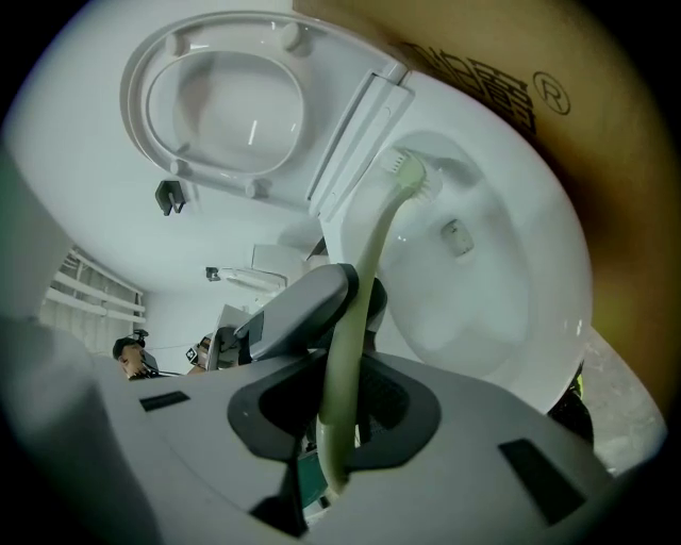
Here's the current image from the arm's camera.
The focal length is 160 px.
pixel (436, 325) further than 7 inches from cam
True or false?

True

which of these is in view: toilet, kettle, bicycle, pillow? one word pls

Toilet

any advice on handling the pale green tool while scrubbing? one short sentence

Keep a firm grip on the handle and press the bristles gently against the bowl.

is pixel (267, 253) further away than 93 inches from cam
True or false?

False

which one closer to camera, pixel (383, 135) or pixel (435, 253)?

pixel (383, 135)

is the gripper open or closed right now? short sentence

It's closed around the pale green handle.

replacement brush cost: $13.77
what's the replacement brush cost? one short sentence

The replacement brush costs $13.77.

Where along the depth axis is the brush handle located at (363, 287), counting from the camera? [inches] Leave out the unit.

4.2

